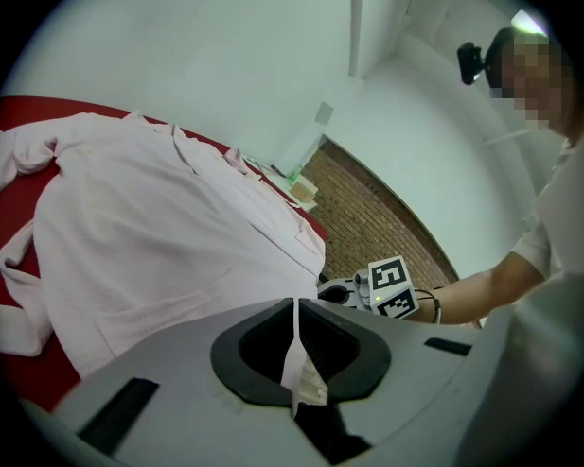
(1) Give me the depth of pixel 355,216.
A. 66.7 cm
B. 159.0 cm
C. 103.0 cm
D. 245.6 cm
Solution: B
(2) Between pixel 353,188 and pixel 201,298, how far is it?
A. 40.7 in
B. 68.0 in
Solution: B
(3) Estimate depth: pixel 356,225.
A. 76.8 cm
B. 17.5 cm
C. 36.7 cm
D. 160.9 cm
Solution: D
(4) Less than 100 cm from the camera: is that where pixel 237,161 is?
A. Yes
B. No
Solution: A
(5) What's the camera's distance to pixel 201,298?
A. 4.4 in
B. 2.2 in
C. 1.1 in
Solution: A
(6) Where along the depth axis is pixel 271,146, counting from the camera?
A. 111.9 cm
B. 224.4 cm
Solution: A
